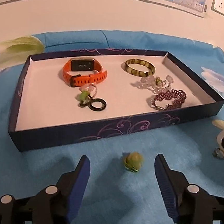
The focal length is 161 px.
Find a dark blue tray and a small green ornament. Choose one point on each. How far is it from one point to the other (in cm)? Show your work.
Dark blue tray: pixel (115, 129), depth: about 16.9 cm
Small green ornament: pixel (133, 161), depth: about 15.3 cm
Difference in the image plane: about 3.6 cm
Depth difference = 16.9 - 15.3 = 1.6 cm
Distance = sqrt(difference in the image plane^2 + depth difference^2) = sqrt(3.6^2 + 1.6^2) = 3.9 cm
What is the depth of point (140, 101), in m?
0.233
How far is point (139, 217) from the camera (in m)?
0.119
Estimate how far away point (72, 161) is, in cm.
14.9
